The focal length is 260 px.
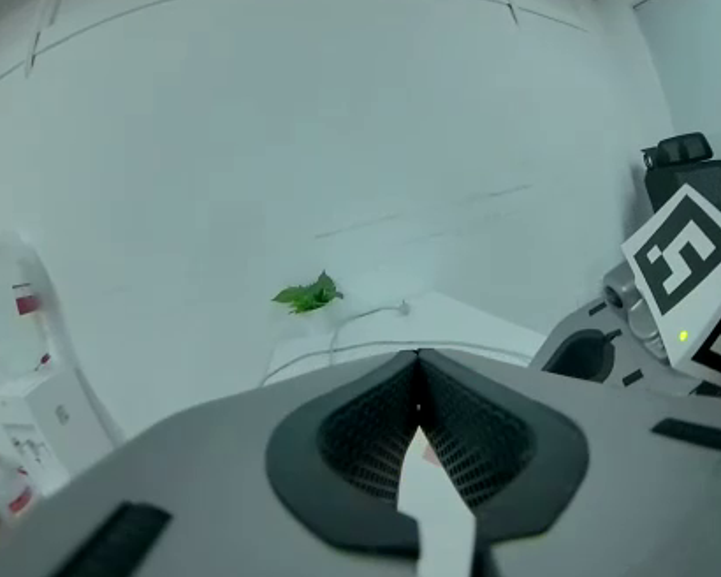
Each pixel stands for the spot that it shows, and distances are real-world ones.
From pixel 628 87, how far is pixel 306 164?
2726 mm

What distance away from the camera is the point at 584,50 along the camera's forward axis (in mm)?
957

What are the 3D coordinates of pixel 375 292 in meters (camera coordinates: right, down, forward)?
(0.052, 0.017, 0.955)

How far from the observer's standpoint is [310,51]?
0.742 meters

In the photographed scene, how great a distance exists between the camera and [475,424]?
0.082 meters

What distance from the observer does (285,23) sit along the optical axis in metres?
0.699

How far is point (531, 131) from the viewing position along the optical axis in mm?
979

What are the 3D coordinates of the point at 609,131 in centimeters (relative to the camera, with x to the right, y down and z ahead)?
(169.2, -101.4, 111.0)

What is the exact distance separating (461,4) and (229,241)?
153.6cm

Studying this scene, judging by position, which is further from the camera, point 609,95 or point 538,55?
point 609,95

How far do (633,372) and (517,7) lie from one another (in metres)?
1.965

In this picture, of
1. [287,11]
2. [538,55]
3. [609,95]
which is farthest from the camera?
[609,95]

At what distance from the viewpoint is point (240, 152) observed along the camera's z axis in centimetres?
77.9

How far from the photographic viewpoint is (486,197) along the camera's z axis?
98.5 cm

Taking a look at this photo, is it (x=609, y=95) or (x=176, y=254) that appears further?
(x=609, y=95)

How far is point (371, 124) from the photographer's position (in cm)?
83.8

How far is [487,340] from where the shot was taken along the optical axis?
1.844 ft

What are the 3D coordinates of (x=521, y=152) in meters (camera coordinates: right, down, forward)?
(0.749, -0.624, 0.985)

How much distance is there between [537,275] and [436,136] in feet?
2.706

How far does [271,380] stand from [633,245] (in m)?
0.713

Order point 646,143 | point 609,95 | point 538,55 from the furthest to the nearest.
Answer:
point 646,143 > point 609,95 > point 538,55

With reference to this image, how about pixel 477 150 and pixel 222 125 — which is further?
pixel 477 150

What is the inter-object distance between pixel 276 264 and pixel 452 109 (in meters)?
0.916
